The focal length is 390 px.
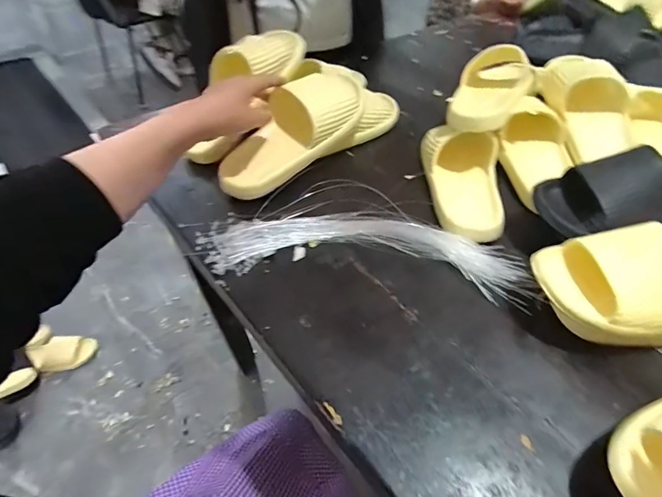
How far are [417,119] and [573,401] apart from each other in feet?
1.797

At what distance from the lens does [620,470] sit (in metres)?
0.250

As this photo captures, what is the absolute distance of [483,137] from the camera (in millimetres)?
604

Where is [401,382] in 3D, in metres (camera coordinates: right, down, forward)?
(0.066, 0.124, 0.353)

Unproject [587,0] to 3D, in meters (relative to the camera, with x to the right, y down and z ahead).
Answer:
(0.673, -0.649, 0.942)

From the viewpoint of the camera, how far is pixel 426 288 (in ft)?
1.397

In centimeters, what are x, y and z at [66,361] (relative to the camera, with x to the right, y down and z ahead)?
(-88.4, 38.2, 142.3)

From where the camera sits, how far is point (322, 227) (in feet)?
1.577

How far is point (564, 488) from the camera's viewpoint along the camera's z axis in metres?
0.286

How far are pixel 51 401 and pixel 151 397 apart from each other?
319mm

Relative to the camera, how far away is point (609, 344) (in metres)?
0.361

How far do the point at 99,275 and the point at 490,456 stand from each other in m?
1.771

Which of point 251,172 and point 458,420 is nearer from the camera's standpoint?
point 458,420

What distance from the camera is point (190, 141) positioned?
43.7 cm

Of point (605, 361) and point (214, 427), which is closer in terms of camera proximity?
point (605, 361)

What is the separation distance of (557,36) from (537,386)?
0.792m

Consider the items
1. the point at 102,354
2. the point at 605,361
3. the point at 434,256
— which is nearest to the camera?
the point at 605,361

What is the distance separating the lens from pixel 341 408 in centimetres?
34.6

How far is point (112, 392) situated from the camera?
4.426 feet

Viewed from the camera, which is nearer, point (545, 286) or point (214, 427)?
point (545, 286)

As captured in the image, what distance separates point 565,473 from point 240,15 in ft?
2.927

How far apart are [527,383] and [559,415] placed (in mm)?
36

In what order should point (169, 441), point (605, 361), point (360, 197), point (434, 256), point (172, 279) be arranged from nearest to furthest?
1. point (605, 361)
2. point (434, 256)
3. point (360, 197)
4. point (169, 441)
5. point (172, 279)
